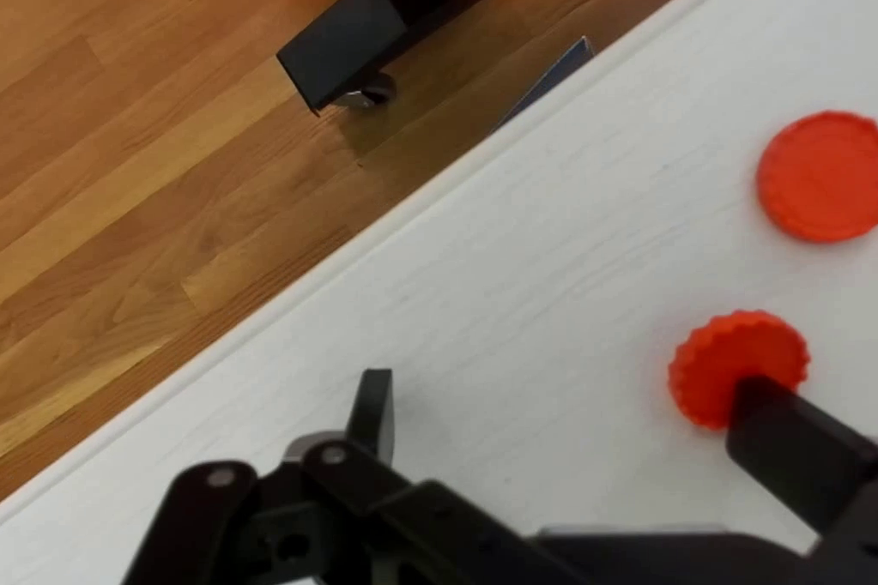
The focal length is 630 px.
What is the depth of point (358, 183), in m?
0.80
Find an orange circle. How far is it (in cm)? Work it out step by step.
Pixel: (706, 364)
Opposite edges: (673, 398), (796, 331)
Size in pixels = sqrt((796 - 673)**2 + (398 - 331)**2) = 140 px
Physical size ~ 3.2 cm
Depth = focal length * physical size / size in pixels = 630 * 3.2 / 140 = 14.4 cm
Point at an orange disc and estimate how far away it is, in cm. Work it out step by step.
Pixel: (830, 176)
Opposite edges: (829, 111), (829, 243)
Size in pixels = 243 - 111 = 132 px
Physical size ~ 3.1 cm
Depth = focal length * physical size / size in pixels = 630 * 3.1 / 132 = 14.8 cm
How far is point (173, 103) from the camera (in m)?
0.82
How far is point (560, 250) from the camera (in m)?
0.16
